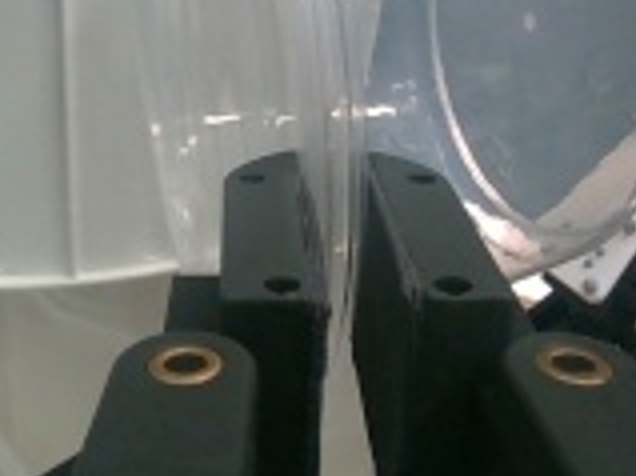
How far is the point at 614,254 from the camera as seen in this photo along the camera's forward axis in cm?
39.2

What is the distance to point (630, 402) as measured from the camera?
0.071m

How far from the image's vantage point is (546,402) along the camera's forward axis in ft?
0.231

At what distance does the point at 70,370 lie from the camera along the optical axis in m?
0.295

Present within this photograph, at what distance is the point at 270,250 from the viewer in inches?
3.55

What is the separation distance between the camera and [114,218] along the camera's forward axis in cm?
24.2

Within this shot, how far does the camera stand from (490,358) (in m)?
0.082

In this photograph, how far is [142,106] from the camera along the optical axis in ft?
0.741

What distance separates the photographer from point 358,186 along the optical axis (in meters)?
0.107
